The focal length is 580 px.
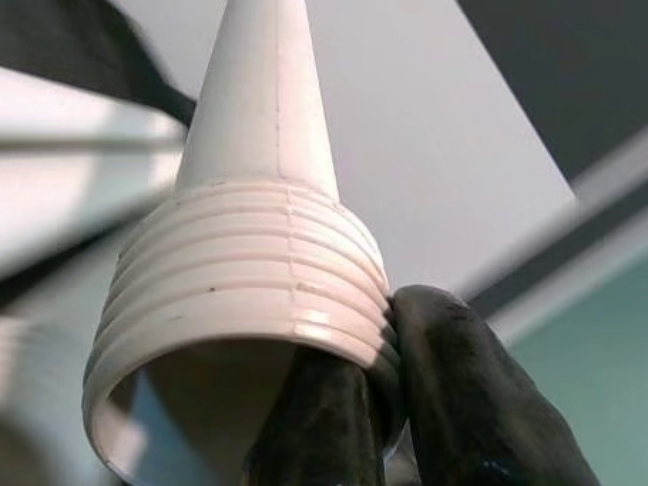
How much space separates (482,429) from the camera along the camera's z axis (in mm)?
59

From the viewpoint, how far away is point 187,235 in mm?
74

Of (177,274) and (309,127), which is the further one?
(309,127)

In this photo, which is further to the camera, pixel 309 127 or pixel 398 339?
pixel 309 127

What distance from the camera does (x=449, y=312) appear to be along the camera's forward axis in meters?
0.08

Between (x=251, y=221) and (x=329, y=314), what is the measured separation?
15 mm

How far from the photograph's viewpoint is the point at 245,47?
128mm

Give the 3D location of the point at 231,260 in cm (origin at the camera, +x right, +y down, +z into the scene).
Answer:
(-1.1, 0.2, 7.0)

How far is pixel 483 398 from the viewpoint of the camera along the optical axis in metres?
0.06

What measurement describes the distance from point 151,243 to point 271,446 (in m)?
0.03

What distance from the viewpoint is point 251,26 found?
0.13 meters

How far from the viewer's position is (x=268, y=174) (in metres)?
0.09

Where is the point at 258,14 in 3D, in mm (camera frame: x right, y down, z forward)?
(-16, -54, 138)

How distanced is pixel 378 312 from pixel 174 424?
3.6 cm

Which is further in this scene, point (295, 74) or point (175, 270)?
point (295, 74)

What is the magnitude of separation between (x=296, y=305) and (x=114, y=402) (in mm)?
32

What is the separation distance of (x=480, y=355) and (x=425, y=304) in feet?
0.05

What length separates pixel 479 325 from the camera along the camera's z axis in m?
0.08

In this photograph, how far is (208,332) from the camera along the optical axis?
65 millimetres

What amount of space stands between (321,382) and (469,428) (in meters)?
0.02

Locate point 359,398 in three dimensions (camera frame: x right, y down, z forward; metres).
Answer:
(0.004, 0.018, 0.065)
